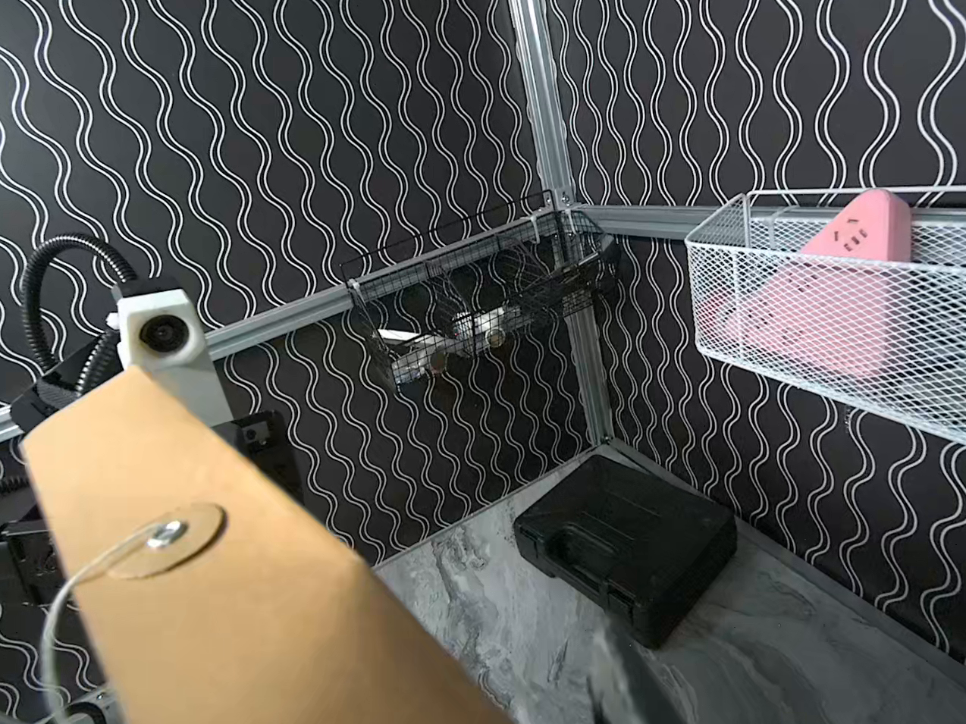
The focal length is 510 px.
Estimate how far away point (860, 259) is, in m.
0.342
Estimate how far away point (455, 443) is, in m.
0.878
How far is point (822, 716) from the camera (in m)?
0.475
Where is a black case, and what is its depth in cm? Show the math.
Position in the image: (624, 534)
Opposite edges: (557, 485), (703, 590)
Span in pixels = sqrt((703 - 557)**2 + (590 - 485)**2) = 180 px
Physical span ~ 22.7 cm
Depth = focal length * physical span / span in pixels = 510 * 22.7 / 180 = 64.3 cm
